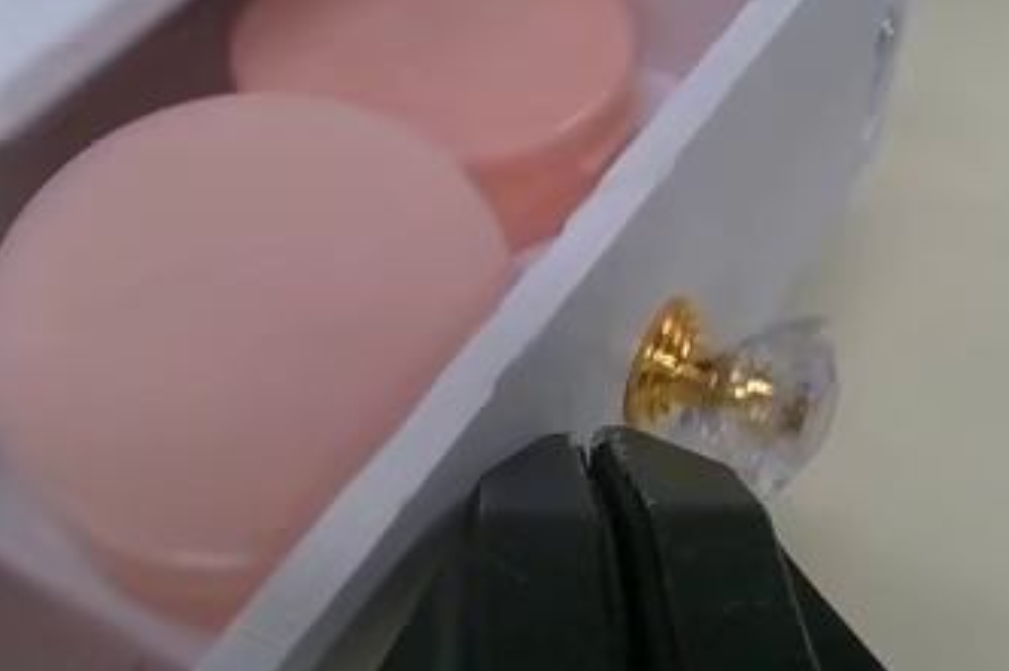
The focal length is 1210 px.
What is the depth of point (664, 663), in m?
0.065
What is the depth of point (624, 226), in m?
0.094
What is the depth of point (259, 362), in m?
0.100
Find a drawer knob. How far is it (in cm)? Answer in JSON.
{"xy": [755, 399], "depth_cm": 10.3}
